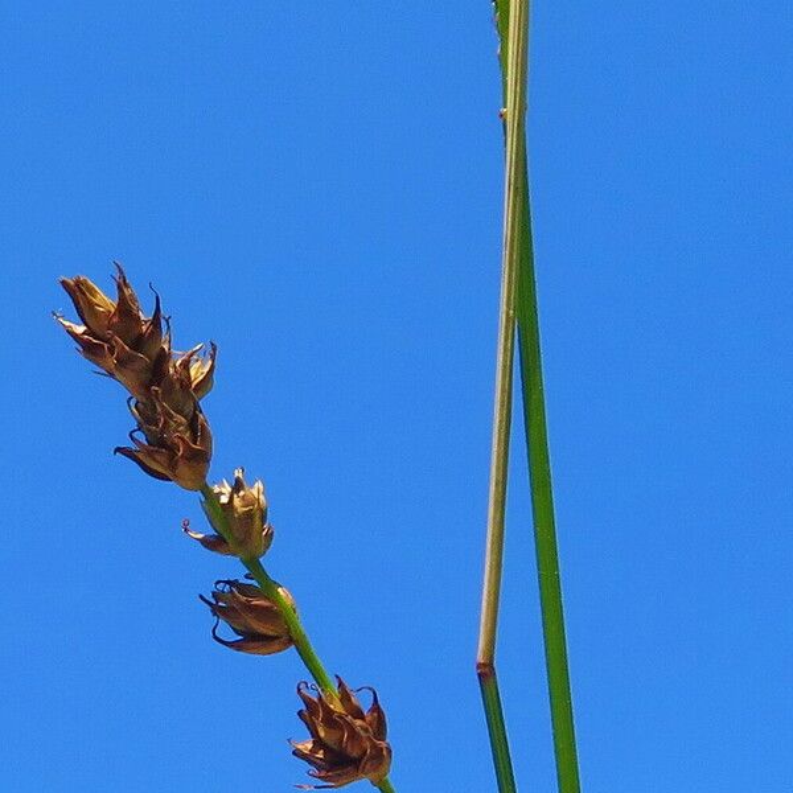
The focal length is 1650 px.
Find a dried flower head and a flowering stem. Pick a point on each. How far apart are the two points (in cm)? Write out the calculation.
Dried flower head: pixel (147, 378), depth ≈ 8.0 cm
Flowering stem: pixel (272, 598), depth ≈ 8.3 cm
Gap across the image ≈ 1.2 cm
Depth gap = 8.3 - 8.0 = 0.3 cm
Total distance = sqrt(gap across the image^2 + depth gap^2) = sqrt(1.2^2 + 0.3^2) = 1.2 cm
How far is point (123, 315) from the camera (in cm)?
8.0
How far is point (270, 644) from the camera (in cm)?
8.4
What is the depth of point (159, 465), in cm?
8.1
